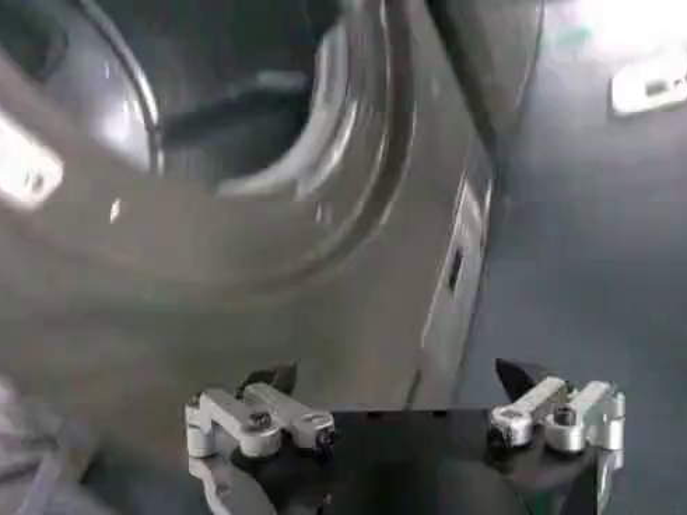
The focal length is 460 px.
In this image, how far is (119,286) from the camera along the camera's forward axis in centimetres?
29.6

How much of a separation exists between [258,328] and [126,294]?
0.109 metres

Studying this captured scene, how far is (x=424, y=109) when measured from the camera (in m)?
0.640

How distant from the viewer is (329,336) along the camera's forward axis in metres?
0.438

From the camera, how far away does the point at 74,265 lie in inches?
10.83

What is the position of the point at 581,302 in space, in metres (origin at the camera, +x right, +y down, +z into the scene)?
(0.332, 0.063, 0.617)

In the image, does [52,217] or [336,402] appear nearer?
[52,217]

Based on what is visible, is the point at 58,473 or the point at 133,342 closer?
the point at 133,342

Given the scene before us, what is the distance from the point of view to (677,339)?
1.694 feet

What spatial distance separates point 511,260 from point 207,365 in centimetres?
54.5

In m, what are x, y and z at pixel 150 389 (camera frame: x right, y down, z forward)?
(-0.127, 0.088, 0.315)

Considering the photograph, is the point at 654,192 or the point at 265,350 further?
the point at 654,192

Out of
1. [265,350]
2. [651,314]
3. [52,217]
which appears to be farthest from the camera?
[651,314]

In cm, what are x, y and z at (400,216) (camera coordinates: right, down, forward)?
(7.0, -5.0, 55.9)

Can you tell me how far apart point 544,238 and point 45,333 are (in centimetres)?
67.5

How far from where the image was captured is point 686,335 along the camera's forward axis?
0.515 m

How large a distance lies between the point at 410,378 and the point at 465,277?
8.35 inches

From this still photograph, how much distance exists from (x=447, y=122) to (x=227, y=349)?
0.507m

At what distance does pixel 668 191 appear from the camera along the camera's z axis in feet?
2.141

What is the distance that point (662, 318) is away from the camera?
542 millimetres

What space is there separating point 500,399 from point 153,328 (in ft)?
1.501

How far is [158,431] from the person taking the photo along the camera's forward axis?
316mm

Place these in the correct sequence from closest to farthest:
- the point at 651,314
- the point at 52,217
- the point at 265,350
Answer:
the point at 52,217 → the point at 265,350 → the point at 651,314
